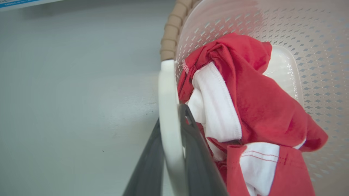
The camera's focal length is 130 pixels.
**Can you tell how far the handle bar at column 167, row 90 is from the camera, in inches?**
Approx. 3.3 in

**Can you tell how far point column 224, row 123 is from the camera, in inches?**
Approx. 5.0 in

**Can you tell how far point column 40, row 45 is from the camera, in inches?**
Approx. 8.5 in

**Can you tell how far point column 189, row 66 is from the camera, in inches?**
Approx. 6.4 in

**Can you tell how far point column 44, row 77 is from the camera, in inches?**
Approx. 8.5 in

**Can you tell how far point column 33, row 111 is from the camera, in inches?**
Approx. 8.4 in

